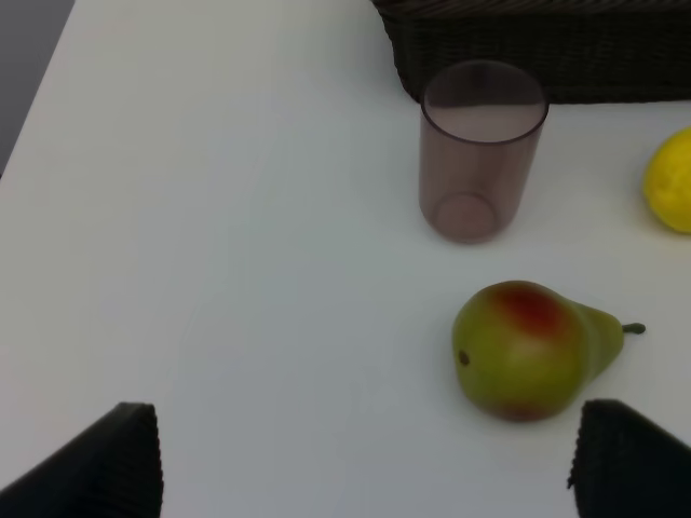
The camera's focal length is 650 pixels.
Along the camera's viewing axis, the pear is 317 millimeters out.
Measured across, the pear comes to 74 millimeters.
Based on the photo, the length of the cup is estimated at 111 millimeters.
